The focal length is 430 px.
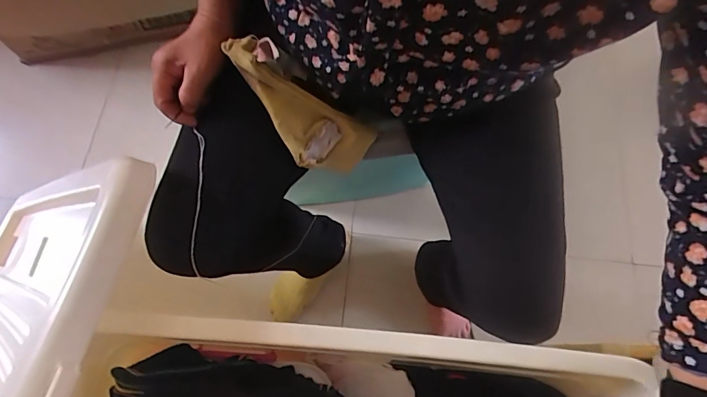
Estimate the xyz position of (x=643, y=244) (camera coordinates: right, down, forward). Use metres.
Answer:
(0.614, 0.098, 0.907)

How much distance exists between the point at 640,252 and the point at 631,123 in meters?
0.310

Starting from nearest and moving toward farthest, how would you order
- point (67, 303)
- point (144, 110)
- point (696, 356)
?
1. point (696, 356)
2. point (67, 303)
3. point (144, 110)

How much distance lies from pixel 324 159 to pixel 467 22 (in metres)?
0.262

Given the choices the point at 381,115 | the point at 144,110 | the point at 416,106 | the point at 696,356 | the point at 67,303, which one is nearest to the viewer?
the point at 696,356

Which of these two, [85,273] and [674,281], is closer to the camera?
[674,281]

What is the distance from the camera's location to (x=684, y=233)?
32.0 cm

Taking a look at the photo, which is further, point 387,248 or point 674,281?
point 387,248

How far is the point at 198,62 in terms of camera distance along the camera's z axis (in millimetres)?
440

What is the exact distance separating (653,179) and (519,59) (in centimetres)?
83.8

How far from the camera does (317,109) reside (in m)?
0.486

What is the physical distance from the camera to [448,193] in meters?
0.532

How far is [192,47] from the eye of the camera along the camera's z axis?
17.46 inches

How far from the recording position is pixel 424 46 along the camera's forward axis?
31.7cm

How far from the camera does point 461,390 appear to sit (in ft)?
1.991

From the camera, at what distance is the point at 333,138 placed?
506mm

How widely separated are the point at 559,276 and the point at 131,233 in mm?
431

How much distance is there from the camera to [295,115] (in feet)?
1.559

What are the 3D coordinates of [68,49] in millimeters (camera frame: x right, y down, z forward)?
(-656, -344, 984)

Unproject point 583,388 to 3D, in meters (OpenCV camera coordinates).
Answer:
(0.283, 0.234, 0.527)

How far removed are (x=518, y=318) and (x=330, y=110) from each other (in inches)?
12.16

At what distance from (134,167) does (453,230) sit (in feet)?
1.175

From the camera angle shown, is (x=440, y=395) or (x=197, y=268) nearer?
(x=197, y=268)
